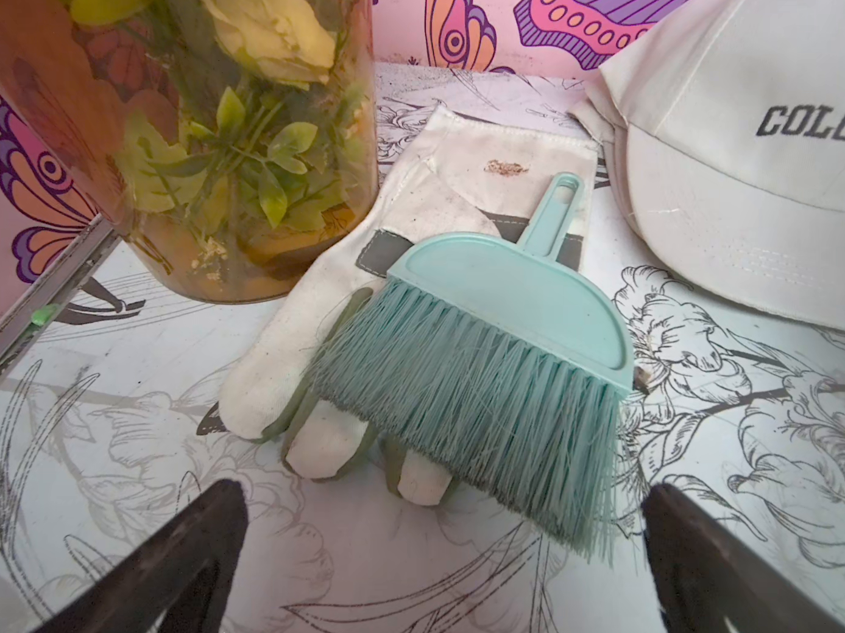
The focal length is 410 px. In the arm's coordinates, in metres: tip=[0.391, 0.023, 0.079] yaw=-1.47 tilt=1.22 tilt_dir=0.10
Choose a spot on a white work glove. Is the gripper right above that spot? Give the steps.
White work glove: pixel (272, 370)
Where the gripper would land: (441, 567)
Offset right in the picture ≈ -0.075 m
Offset up in the picture ≈ 0.065 m
Picture right, in the arm's axes = (cos(yaw), sin(yaw)) = (cos(-1.47), sin(-1.47)) = (0.101, -0.995)
Picture up, in the arm's axes = (-sin(yaw), cos(yaw)) = (0.995, 0.101)
Move = offset right × picture right + offset up × picture up = -0.075 × (0.101, -0.995) + 0.065 × (0.995, 0.101) = (0.057, 0.081) m
New position = tip + move = (0.391, 0.023) + (0.057, 0.081) = (0.448, 0.104) m
Length of the move = √(0.057² + 0.081²) = 0.099 m
Lined up (within 0.02 m)? 0.099 ≥ 0.02, so no
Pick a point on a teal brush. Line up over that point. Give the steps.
Teal brush: pixel (500, 321)
Where the gripper would land: (441, 567)
Offset right in the picture ≈ 0.026 m
Offset up in the picture ≈ 0.087 m
Picture right, in the arm's axes = (cos(yaw), sin(yaw)) = (cos(-1.47), sin(-1.47)) = (0.101, -0.995)
Picture up, in the arm's axes = (-sin(yaw), cos(yaw)) = (0.995, 0.101)
Move = offset right × picture right + offset up × picture up = 0.026 × (0.101, -0.995) + 0.087 × (0.995, 0.101) = (0.089, -0.017) m
New position = tip + move = (0.391, 0.023) + (0.089, -0.017) = (0.480, 0.006) m
Length of the move = √(0.089² + (-0.017)²) = 0.091 m
Lined up before the move (within 0.02 m)? 0.091 ≥ 0.02, so no
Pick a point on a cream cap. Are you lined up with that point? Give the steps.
Cream cap: pixel (799, 136)
Where the gripper would land: (441, 567)
Offset right in the picture ≈ 0.178 m
Offset up in the picture ≈ 0.160 m
Picture right, in the arm's axes = (cos(yaw), sin(yaw)) = (cos(-1.47), sin(-1.47)) = (0.101, -0.995)
Picture up, in the arm's axes = (-sin(yaw), cos(yaw)) = (0.995, 0.101)
Move = offset right × picture right + offset up × picture up = 0.178 × (0.101, -0.995) + 0.160 × (0.995, 0.101) = (0.177, -0.161) m
New position = tip + move = (0.391, 0.023) + (0.177, -0.161) = (0.568, -0.138) m
Length of the move = √(0.177² + (-0.161)²) = 0.239 m
Lined up (within 0.02 m)? 0.239 ≥ 0.02, so no
